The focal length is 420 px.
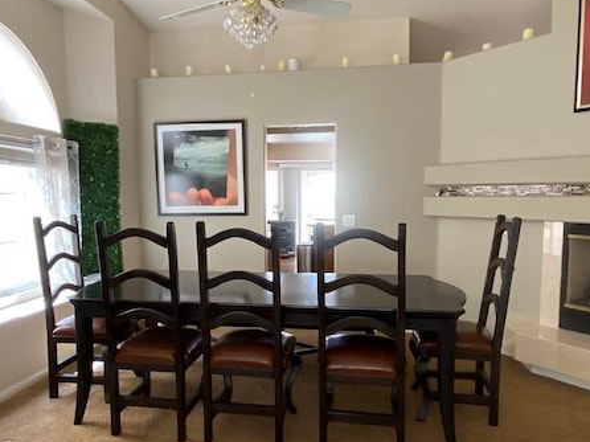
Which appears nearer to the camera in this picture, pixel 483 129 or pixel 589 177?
pixel 589 177

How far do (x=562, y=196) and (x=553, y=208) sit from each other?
105 millimetres

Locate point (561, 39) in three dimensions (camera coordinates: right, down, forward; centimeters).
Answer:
(199, -136, 323)

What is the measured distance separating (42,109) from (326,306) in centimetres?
316

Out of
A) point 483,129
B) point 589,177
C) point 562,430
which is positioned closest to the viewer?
point 562,430

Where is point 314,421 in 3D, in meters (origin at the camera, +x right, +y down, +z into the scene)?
(0.11, 1.21, 2.50)

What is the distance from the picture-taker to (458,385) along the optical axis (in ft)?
9.94

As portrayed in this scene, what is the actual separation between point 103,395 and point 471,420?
7.82 ft

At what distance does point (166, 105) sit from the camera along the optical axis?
446cm

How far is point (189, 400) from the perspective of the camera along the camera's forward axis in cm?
261

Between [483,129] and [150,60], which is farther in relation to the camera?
[150,60]

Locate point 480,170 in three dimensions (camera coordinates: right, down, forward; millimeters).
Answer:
(1585, -430, 3635)

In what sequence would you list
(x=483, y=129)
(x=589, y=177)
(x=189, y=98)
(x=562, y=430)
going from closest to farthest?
(x=562, y=430) < (x=589, y=177) < (x=483, y=129) < (x=189, y=98)

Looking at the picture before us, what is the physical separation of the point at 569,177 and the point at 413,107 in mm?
1494

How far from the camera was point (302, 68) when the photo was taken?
14.9ft

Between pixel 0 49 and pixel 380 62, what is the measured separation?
3.39 m

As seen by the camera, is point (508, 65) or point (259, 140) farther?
point (259, 140)

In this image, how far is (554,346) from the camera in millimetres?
3053

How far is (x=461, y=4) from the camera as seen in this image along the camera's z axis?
416 centimetres

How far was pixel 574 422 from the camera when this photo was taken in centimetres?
251

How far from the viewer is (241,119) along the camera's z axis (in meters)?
4.33

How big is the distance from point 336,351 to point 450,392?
64 cm

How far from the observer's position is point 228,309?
2.31 metres
